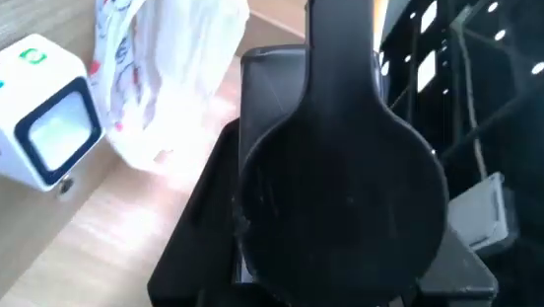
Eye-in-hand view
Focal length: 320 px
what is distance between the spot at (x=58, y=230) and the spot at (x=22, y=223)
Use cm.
10.5 cm
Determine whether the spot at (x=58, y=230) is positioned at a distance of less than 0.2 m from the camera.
nope
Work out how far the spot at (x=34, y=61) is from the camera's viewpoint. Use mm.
280 mm
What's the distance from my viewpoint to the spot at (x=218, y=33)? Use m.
0.474 m
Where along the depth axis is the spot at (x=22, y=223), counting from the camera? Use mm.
428 mm
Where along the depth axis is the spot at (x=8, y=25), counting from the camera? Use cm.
27.4 cm
